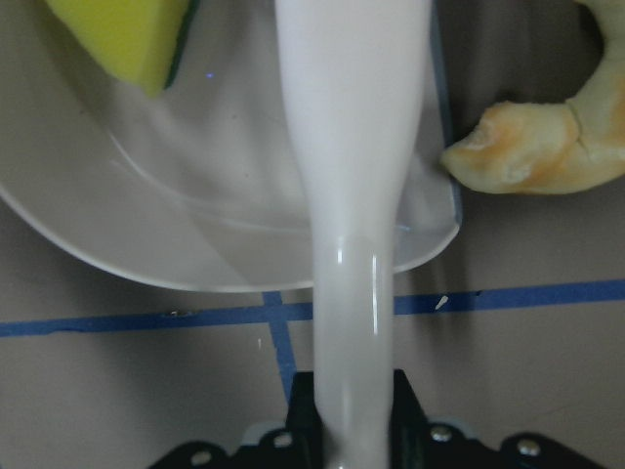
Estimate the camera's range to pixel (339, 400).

about 127 millimetres

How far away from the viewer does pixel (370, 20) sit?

about 114 millimetres

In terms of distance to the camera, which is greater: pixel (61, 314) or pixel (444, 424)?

pixel (61, 314)

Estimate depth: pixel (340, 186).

about 122 millimetres

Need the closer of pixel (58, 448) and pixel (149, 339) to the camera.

pixel (149, 339)

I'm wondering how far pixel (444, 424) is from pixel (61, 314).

about 232 millimetres

